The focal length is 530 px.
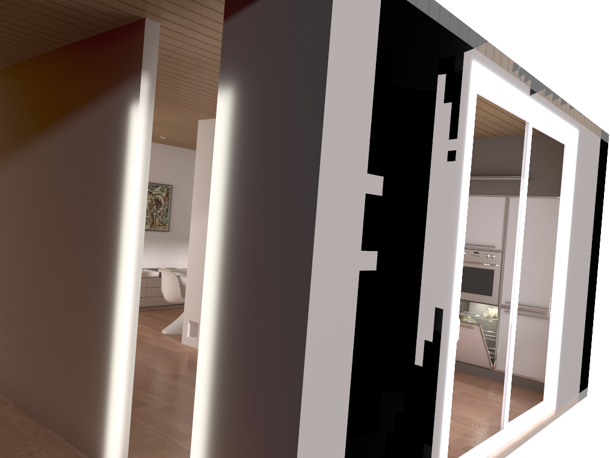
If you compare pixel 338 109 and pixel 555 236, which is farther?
pixel 555 236

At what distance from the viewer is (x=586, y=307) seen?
18.5 ft

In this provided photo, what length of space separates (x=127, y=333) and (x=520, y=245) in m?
2.94

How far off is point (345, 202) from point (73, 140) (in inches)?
89.0

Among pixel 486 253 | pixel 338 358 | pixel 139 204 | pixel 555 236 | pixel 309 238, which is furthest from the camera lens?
pixel 486 253

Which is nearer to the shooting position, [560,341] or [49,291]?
[49,291]

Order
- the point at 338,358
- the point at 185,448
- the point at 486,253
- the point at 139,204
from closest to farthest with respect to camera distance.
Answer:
the point at 338,358
the point at 139,204
the point at 185,448
the point at 486,253

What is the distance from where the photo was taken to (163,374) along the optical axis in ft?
16.9

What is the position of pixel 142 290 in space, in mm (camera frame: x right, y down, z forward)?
(-2526, 952, 8274)

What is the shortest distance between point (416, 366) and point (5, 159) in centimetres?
372

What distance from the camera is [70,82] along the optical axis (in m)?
3.73

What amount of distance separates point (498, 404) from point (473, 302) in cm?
135

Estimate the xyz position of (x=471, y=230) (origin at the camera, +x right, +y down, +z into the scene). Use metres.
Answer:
(1.92, 0.02, 6.15)

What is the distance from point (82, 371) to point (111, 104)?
172 cm

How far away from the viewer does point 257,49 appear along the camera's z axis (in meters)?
2.48

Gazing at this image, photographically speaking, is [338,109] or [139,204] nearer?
[338,109]

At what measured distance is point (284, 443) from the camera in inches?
89.3

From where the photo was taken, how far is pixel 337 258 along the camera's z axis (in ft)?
7.67

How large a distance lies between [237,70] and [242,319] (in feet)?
3.90

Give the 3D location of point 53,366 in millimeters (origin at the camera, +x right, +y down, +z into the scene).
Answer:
(-1756, 961, 3718)

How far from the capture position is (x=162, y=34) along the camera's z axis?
11.2 feet

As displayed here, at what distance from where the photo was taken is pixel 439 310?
10.2 ft

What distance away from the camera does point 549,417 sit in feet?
16.1
